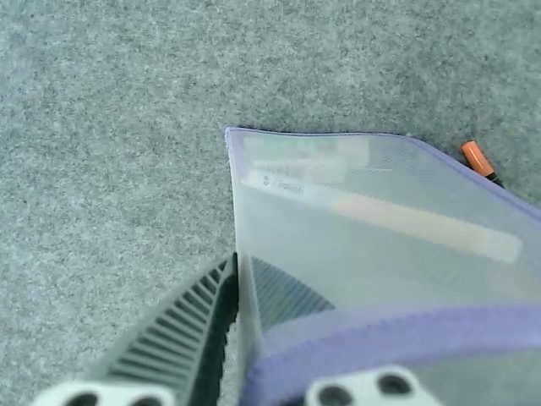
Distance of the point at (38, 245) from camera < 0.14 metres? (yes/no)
No.
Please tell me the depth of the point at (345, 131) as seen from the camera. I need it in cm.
27.1 centimetres.
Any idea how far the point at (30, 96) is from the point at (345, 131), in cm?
22.7 centimetres.
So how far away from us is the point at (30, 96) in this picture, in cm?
27.6 centimetres.
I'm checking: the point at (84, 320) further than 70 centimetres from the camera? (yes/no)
No.
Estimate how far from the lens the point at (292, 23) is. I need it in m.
0.273 metres.
